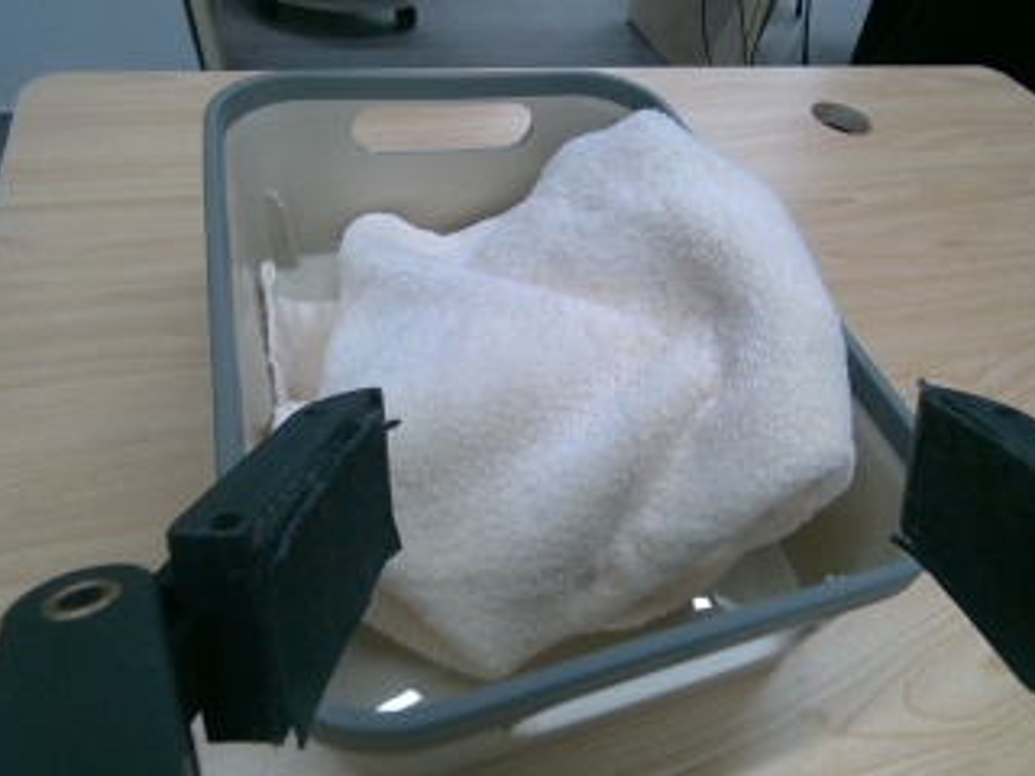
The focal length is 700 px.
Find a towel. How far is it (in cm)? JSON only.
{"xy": [619, 373], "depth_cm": 20.6}
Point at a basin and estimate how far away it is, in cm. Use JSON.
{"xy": [224, 244], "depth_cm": 21.8}
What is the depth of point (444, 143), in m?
0.436
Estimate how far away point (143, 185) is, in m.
0.365
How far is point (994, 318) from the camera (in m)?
0.410
